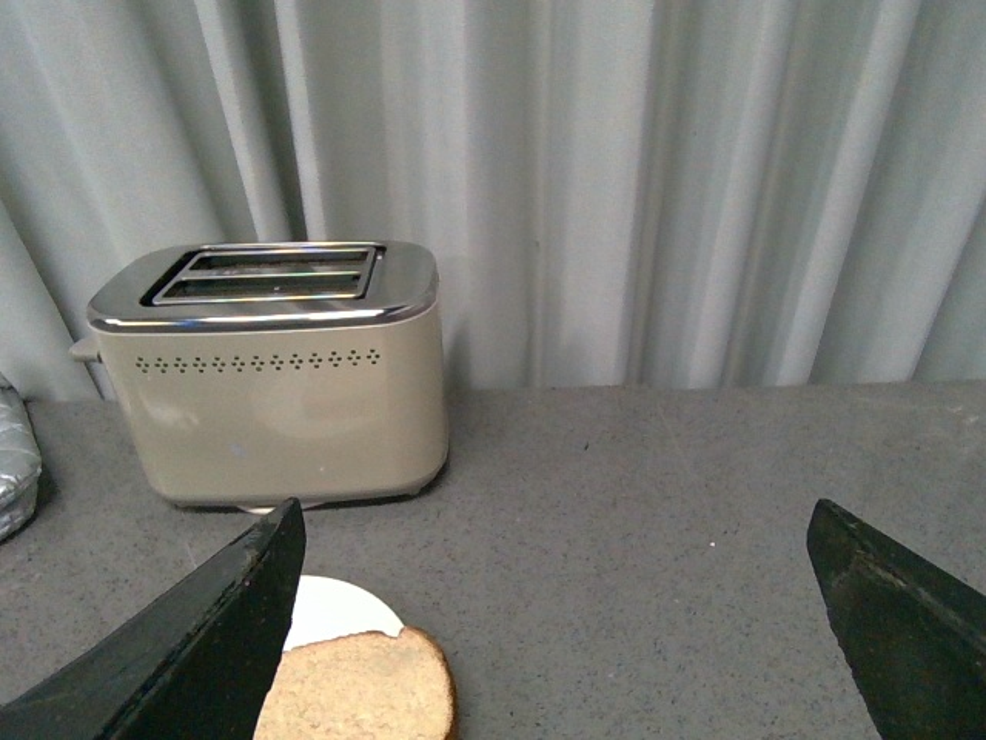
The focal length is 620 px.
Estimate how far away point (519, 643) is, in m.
0.40
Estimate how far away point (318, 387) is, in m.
0.45
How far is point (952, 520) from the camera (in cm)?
49.7
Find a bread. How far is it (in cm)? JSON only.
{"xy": [372, 685], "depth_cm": 35.4}
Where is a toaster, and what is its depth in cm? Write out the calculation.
Location: (275, 369)
Endpoints: (111, 383), (442, 364)
Size in pixels = √((442 − 111)² + (383 − 364)²) = 332 px
Physical size ≈ 23.9 cm
Depth = focal length × physical size ÷ size in pixels = 620 × 23.9 ÷ 332 = 44.6 cm
